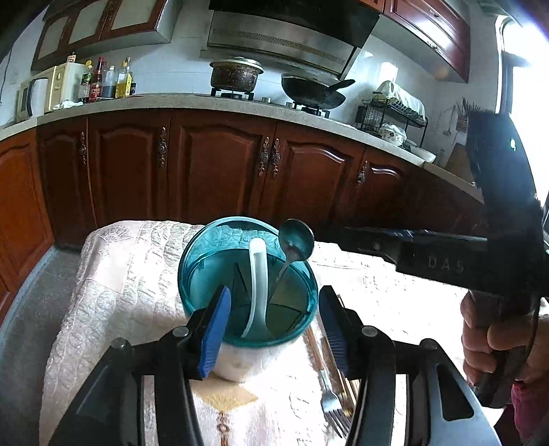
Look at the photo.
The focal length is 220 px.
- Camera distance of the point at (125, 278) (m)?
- It's about 0.243 m away.
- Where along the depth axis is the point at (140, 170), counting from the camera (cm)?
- Roughly 74.5 cm from the viewpoint.
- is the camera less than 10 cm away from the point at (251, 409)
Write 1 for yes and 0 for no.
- 0
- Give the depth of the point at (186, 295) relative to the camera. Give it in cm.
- It's 14.9 cm away.
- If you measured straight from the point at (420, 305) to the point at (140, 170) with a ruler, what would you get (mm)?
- Best guess: 1014 mm.
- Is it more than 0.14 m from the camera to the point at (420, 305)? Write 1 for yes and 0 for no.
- 1
